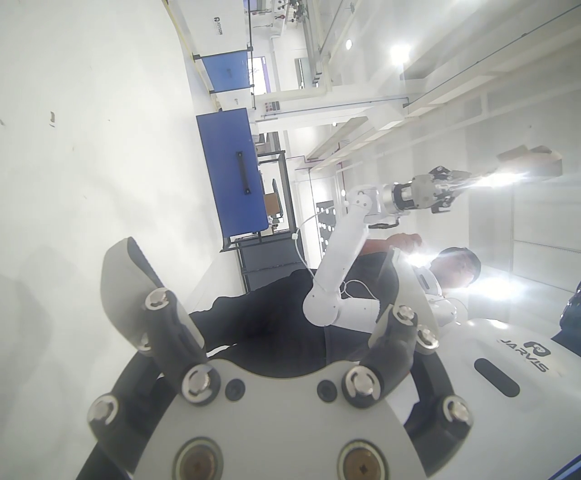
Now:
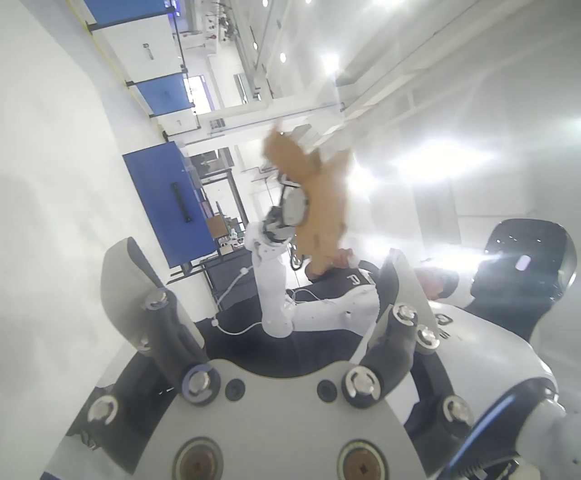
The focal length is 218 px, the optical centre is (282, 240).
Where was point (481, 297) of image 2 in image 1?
[570, 329]
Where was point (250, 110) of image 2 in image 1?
[307, 95]
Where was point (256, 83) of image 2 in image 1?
[318, 68]
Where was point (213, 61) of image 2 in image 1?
[276, 43]
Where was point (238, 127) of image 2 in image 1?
[293, 111]
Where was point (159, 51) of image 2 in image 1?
[228, 26]
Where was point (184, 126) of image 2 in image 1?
[240, 105]
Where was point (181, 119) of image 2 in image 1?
[238, 98]
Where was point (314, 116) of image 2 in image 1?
[373, 108]
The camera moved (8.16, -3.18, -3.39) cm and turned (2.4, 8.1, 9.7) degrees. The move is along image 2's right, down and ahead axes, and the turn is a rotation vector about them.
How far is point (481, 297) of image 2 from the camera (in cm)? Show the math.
Same point in image 1: (570, 329)
Lens distortion: too large to triangulate
Depth by eye ≈ 44.1 cm
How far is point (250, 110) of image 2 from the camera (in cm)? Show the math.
Same point in image 1: (307, 95)
Lens distortion: small
Without the rotation = (307, 95) rotated by (-2.4, -8.1, -9.7) degrees = (253, 108)
Disparity in x = 253 - 250 = 3 px, too small to triangulate
Depth by eye ≈ 568.6 cm
